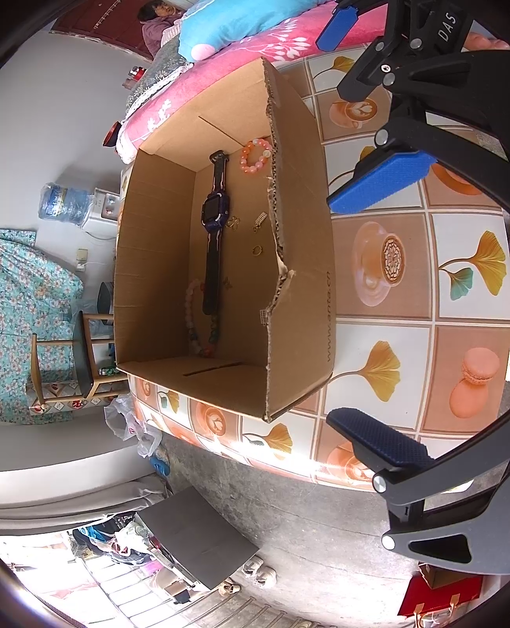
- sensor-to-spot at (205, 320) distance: 31 centimeters.
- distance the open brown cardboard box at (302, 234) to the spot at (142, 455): 145 centimeters.
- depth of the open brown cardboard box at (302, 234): 15 centimeters.
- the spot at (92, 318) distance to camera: 103 centimeters.
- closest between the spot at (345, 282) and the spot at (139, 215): The spot at (345, 282).
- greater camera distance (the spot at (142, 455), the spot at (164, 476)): The spot at (164, 476).
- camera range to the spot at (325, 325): 19 centimeters.
